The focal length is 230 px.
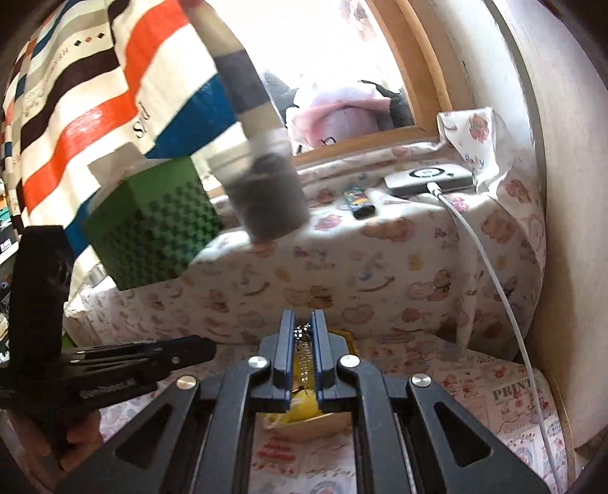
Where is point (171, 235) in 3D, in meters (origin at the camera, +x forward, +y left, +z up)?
(0.247, 0.157, 0.025)

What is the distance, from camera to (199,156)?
0.289 m

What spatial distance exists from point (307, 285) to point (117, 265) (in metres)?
0.279

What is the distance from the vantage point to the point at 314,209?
275 millimetres

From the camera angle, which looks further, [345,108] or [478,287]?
[345,108]

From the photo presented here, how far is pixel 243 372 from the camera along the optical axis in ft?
0.236

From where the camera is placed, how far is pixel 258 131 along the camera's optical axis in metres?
0.203

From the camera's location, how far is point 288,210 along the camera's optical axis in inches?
9.25

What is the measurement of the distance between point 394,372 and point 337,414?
0.292 feet

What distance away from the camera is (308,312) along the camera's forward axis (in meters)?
0.261

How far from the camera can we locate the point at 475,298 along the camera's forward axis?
0.597ft

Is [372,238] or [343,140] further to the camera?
[343,140]

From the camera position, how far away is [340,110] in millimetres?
316

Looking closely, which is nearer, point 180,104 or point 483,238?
point 483,238

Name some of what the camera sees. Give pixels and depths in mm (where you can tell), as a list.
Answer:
- green checkered box (152, 231): 219 mm
- lighter (357, 199): 234 mm
- silver chain (303, 352)
- cable (457, 213)

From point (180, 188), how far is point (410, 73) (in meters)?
0.363

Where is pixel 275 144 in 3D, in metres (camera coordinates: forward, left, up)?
(0.202, 0.025, 0.106)

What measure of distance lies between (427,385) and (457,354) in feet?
0.650
